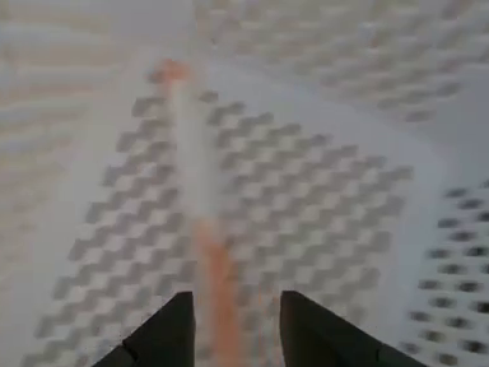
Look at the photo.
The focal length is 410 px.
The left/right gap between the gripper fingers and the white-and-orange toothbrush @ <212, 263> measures 5 millimetres to the left.
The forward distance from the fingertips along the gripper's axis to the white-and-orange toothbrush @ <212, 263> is 36 millimetres.
